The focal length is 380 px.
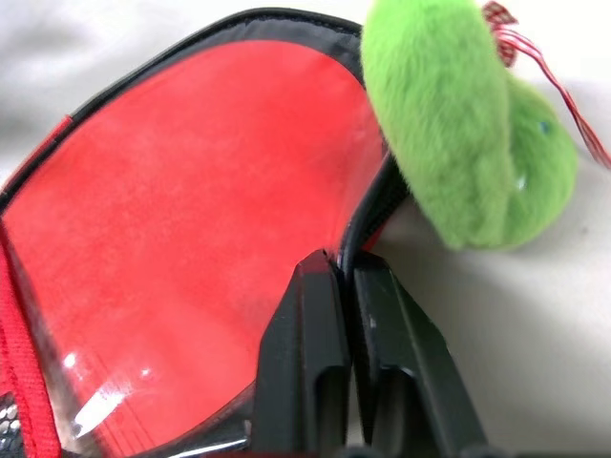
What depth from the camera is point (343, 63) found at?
0.132 meters

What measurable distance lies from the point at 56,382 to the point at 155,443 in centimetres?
4.4

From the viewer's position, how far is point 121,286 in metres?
0.124

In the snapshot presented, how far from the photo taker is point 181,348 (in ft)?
0.347

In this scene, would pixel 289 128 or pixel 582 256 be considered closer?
pixel 582 256

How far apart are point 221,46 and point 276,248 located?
10.5cm

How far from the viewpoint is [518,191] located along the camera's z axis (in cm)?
8.0

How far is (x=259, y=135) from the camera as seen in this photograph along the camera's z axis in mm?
132

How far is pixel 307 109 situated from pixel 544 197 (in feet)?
0.256

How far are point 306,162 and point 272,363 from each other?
2.88 inches

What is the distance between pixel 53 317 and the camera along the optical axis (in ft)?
0.422

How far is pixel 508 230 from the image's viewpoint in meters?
0.084

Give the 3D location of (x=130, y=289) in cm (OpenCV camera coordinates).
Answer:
(-5.6, 2.0, 12.3)

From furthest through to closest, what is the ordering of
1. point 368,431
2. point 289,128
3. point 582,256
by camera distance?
point 289,128 > point 582,256 > point 368,431

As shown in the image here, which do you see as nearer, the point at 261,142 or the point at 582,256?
the point at 582,256

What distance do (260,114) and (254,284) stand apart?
64 millimetres

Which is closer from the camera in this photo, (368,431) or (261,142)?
(368,431)

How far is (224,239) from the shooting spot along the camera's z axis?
0.118m

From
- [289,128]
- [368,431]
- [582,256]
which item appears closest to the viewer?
[368,431]

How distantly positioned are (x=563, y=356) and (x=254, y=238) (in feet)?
0.275

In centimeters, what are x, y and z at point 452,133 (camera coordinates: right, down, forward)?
(2.8, -1.7, 6.8)

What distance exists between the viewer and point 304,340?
2.48 inches

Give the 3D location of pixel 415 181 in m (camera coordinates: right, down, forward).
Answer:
(0.023, -0.009, 0.076)
